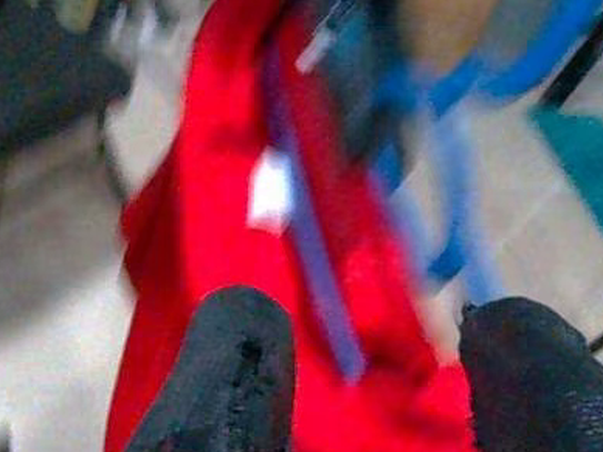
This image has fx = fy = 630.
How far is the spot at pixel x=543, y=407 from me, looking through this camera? ~7.1 cm.
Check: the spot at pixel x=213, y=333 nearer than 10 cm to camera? Yes.
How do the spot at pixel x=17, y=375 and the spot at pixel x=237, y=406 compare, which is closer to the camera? The spot at pixel x=237, y=406.
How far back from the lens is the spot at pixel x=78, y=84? ~86.6 cm.
